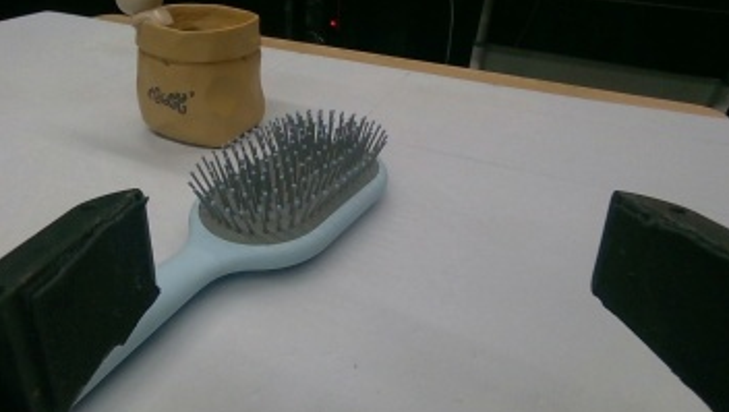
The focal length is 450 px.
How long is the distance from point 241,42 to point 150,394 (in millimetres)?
200

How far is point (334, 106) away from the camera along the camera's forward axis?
359 mm

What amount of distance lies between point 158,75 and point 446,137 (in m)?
0.20

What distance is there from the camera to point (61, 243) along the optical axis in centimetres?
6.4

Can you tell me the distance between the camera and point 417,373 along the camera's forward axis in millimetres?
165

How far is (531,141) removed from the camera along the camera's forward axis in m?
0.32

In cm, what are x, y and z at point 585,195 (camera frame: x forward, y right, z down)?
(26.8, 12.7, -0.6)

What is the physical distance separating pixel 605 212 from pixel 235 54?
23.1 cm

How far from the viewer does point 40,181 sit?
0.25m

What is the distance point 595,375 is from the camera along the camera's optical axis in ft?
0.56

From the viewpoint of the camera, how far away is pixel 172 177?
0.26m

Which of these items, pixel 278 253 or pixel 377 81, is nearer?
pixel 278 253

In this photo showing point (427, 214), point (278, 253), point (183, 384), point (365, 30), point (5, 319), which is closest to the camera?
point (5, 319)

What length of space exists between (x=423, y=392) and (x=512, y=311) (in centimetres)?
5.6

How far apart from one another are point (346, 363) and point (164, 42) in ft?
0.68

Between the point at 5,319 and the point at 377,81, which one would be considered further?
the point at 377,81

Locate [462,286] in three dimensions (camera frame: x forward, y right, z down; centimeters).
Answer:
(20.2, 4.3, 3.5)

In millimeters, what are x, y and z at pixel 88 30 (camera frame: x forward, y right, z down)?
(512, -333, -212)

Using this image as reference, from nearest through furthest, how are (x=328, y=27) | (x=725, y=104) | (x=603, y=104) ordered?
1. (x=603, y=104)
2. (x=725, y=104)
3. (x=328, y=27)

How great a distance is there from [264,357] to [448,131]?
0.22 metres

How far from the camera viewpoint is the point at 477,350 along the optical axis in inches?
6.89

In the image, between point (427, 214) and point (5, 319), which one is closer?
point (5, 319)

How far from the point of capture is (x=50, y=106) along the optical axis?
332 mm
